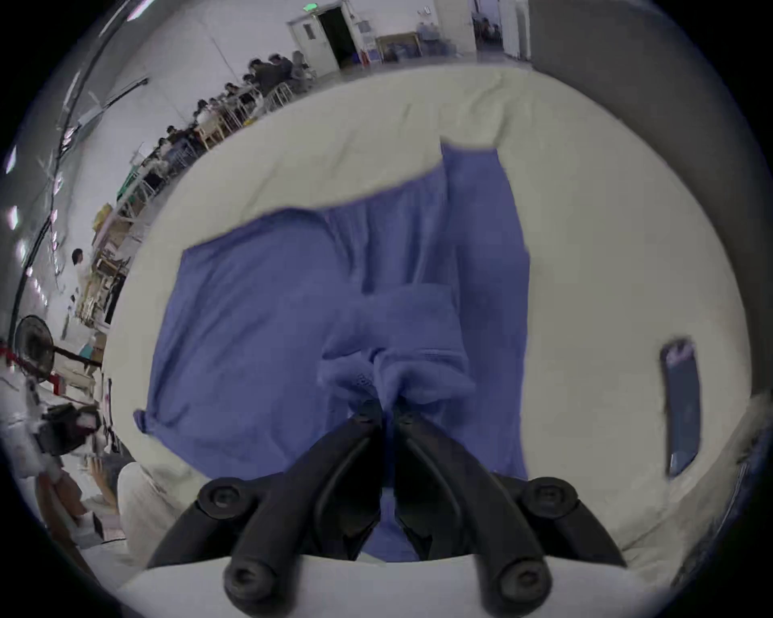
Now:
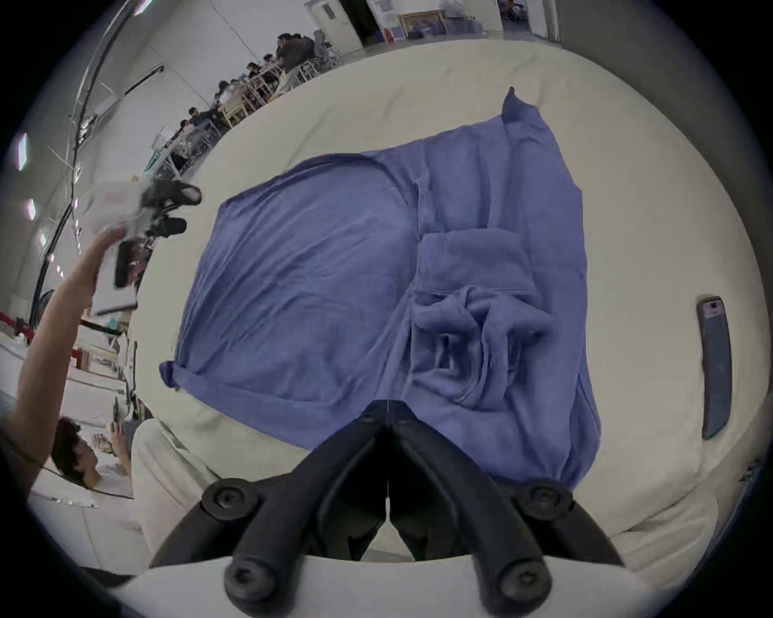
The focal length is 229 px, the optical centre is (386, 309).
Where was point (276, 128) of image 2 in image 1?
[240, 167]
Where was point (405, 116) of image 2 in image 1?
[358, 163]
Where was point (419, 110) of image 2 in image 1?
[372, 156]
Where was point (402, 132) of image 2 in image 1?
[352, 183]
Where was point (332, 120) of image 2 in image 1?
[289, 164]
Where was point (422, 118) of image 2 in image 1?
[374, 165]
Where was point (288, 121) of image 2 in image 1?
[251, 159]
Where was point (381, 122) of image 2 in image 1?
[334, 170]
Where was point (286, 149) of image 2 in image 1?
[245, 195]
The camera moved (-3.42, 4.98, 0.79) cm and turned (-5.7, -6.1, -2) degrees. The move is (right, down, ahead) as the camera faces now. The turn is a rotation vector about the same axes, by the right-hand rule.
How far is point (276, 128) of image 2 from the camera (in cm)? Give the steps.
Same point in image 1: (240, 167)
Lens distortion: too large to triangulate
Depth by eye ≈ 46.8 cm
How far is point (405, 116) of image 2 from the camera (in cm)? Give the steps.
Same point in image 1: (358, 163)
Lens distortion: too large to triangulate
Depth by eye ≈ 28.1 cm
